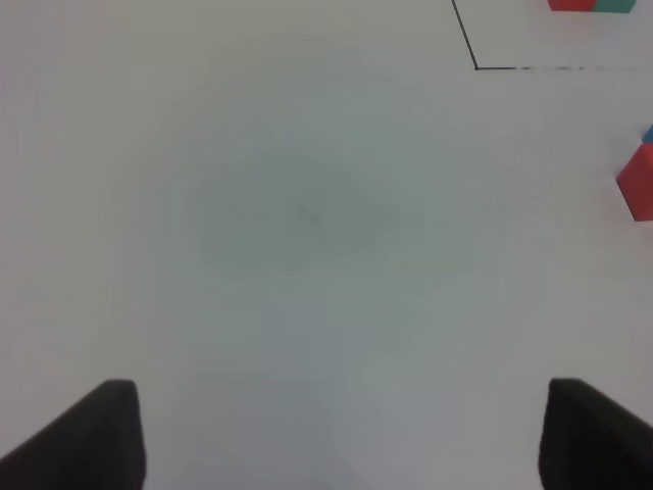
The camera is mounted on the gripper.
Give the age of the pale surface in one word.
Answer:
Unknown
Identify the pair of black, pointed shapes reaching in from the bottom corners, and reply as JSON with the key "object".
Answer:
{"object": "gripper fingers"}
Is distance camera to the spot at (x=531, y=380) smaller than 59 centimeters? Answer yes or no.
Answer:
yes
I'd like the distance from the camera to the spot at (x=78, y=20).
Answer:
52.6 centimeters
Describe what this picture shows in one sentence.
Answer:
A mostly empty pale surface with a thin black line near the top, a few red, teal and blue blocks partly in view at the right, and two dark gripper fingers at the bottom.
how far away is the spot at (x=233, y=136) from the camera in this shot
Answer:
46.4 centimeters
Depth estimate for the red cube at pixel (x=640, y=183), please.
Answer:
43.7 centimeters
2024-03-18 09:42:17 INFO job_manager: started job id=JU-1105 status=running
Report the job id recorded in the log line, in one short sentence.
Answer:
The job id is JU-1105.
